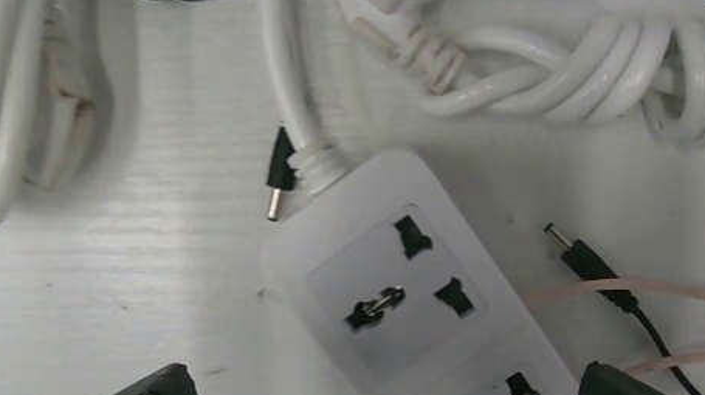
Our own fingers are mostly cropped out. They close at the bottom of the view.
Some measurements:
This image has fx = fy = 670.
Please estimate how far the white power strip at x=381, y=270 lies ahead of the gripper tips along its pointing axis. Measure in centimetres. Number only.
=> 3.0
